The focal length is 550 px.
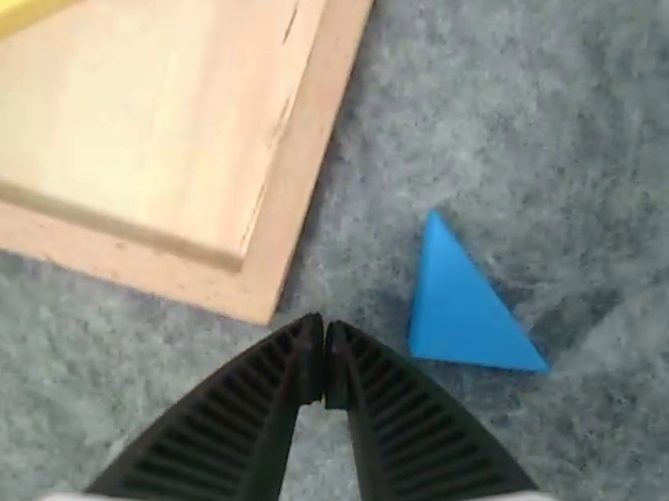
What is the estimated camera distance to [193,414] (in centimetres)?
9.3

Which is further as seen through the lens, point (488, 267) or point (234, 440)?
point (488, 267)

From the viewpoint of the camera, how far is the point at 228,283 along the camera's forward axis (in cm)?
12.6

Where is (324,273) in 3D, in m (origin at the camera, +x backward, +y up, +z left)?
(-0.136, -0.006, 0.003)

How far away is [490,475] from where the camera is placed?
81mm

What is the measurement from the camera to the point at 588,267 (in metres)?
0.14

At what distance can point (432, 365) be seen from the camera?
0.447 ft

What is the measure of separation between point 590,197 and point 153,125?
10.7 centimetres

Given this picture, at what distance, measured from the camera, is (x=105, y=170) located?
0.427 feet

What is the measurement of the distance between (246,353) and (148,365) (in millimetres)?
37

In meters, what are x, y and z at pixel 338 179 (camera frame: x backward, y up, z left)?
(-0.135, 0.017, -0.001)

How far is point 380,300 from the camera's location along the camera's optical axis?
0.14 metres

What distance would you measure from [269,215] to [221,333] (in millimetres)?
32

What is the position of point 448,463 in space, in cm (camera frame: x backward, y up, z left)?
(-8.4, -3.3, -1.7)

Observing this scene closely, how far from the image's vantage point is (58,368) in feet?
0.44

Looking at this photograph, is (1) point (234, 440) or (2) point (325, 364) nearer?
(1) point (234, 440)

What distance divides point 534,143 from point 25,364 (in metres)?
0.13

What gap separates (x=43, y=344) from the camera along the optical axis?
0.13 metres

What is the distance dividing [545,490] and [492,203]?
0.243ft

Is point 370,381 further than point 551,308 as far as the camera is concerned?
No

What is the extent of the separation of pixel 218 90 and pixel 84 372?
73 mm
